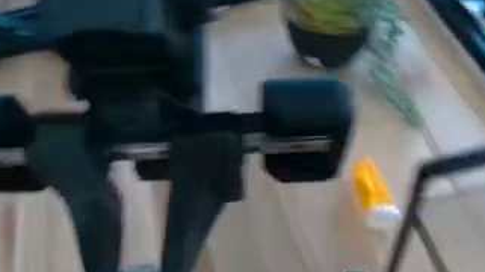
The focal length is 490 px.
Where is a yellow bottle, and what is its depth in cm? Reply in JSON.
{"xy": [373, 195], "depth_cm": 42.3}
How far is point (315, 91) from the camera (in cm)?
22.4
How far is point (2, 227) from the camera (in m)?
0.465
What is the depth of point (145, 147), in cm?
23.4
